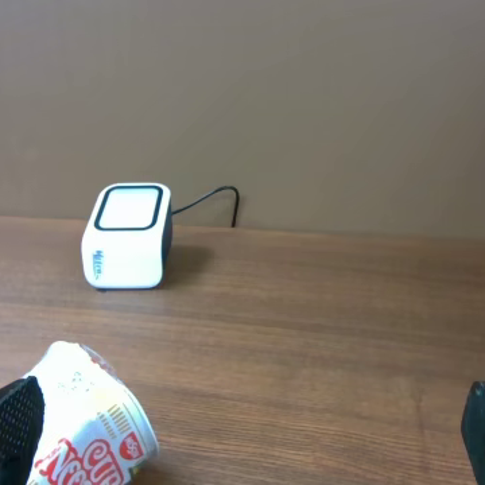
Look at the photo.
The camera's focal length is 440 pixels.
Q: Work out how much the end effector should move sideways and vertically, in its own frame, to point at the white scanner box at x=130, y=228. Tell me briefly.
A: Shift 0.141 metres left and 0.119 metres down.
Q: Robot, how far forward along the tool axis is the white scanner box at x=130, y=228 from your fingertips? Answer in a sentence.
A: The approach-axis offset between the TCP and the white scanner box is 0.378 metres.
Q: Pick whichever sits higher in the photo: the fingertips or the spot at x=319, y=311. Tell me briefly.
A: In the photo, the spot at x=319, y=311 appears higher than the fingertips.
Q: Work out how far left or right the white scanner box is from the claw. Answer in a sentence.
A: The horizontal offset in the image from the tool tip to the white scanner box is 0.141 metres left.
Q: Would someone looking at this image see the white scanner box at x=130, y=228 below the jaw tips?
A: No.
